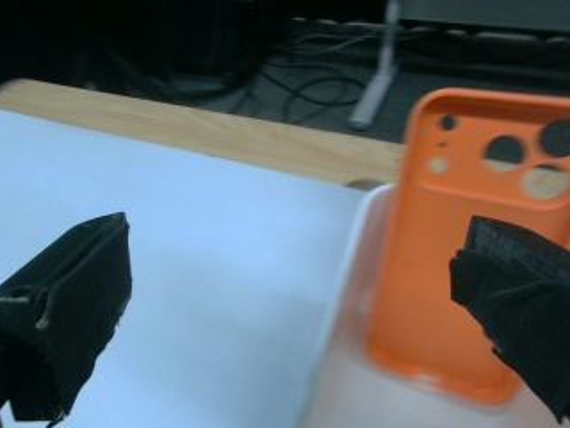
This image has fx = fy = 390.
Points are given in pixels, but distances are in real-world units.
How far do you reckon point (301, 104) is from point (27, 345)? A rough figure will do. Answer in a sentence.
Answer:
They're about 1.59 m apart.
Give me the range from the camera to point (284, 182). A rough figure will do. Tell me briefly.
Answer:
Around 0.34 m.
is point (430, 148) more distant from the lens than point (27, 345)
Answer:
yes
What is the depth value of point (435, 387)? A rough figure will do. Tell me briefly.
Answer:
Looks like 0.22 m.
How far does the camera sit from point (195, 252)? A rough figure will do. Tell me briefly.
Answer:
Somewhere near 0.29 m.
How far do you reckon point (266, 91) is from point (195, 252)? A rough figure will do. Tell me briefly.
Answer:
Looks like 1.46 m.
So how far away from us is point (301, 104) in this picture? A rough figure will do. Answer in a sentence.
Answer:
I'd say 1.57 m.
What's the z-distance of point (266, 91) from the camera? A rough figure will do. Answer in a sentence.
Answer:
That's 1.65 m.
